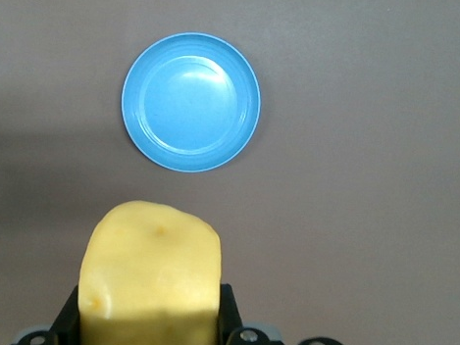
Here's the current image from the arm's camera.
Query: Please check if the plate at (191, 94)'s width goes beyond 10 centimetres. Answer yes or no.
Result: yes
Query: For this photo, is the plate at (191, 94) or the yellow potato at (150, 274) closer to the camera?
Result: the yellow potato
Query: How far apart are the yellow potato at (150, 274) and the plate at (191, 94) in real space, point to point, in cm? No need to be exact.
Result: 45 centimetres
